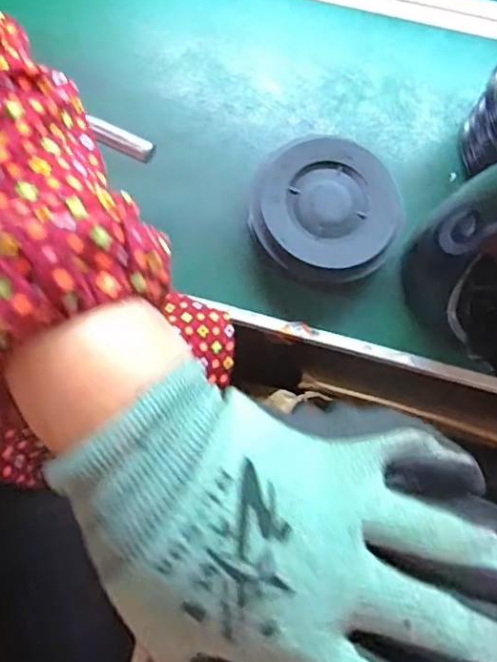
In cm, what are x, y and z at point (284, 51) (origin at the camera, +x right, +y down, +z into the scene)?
(3.6, -27.7, 50.0)

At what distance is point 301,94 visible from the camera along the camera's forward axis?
49.2 cm

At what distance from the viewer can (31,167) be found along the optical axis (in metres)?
0.234

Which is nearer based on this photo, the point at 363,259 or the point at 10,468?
the point at 10,468

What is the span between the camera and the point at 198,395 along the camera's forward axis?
23.1 centimetres

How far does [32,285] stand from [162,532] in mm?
95

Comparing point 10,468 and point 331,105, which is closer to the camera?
point 10,468

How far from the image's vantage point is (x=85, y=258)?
22.1 centimetres

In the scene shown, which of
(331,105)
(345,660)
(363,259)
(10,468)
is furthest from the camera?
(331,105)

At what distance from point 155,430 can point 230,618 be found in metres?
0.060

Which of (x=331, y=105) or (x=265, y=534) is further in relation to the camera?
(x=331, y=105)

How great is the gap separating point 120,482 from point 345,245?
0.918 feet

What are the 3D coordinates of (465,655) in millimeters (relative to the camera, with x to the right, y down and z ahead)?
(67, 93, 211)

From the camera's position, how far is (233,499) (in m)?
0.213

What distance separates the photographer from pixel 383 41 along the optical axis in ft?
1.657

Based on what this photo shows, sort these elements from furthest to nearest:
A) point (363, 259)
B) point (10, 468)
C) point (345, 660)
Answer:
point (363, 259), point (10, 468), point (345, 660)

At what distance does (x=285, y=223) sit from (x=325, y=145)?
7.6 centimetres

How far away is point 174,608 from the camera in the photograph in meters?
0.215

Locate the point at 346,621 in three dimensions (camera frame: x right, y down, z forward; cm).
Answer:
(3.1, 8.5, 21.1)

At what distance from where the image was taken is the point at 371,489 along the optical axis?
22.0 centimetres

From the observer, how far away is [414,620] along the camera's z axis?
211 mm

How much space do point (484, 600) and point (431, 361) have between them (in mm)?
275

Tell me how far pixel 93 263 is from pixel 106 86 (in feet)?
1.112
